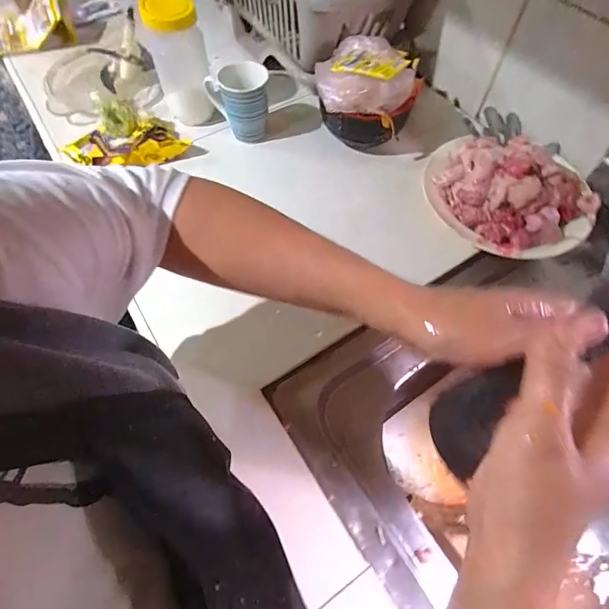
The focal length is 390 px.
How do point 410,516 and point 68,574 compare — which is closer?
point 68,574

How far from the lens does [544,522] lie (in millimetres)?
162

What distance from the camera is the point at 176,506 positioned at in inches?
7.74

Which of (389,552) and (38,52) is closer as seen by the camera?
(389,552)

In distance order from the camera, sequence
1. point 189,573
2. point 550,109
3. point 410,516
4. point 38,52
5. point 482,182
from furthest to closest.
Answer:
point 38,52 → point 550,109 → point 482,182 → point 410,516 → point 189,573

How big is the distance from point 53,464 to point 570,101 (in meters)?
0.823

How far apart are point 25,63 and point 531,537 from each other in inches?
40.77

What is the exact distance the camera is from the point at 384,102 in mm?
517

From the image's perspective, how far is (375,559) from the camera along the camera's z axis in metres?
0.359

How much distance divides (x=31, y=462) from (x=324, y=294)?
0.183m

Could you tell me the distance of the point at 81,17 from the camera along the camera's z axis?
82.4 centimetres

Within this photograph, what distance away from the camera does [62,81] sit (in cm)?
65.9

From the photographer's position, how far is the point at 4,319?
17.7 cm

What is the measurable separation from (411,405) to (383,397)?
10.8 cm

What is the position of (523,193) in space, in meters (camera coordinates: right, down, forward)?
(0.269, -0.136, 0.475)

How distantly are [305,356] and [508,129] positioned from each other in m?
0.477

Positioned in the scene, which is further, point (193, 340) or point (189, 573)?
point (193, 340)

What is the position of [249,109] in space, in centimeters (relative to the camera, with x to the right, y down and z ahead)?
(-7.9, -28.1, 56.0)

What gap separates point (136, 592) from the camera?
16.1cm

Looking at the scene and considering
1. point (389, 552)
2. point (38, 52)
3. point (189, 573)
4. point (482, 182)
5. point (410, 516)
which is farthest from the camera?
point (38, 52)

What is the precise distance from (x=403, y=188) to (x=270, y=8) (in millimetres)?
385

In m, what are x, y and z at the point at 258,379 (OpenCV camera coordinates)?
(-0.051, 0.082, 0.423)

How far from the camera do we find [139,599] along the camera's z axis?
0.160 metres
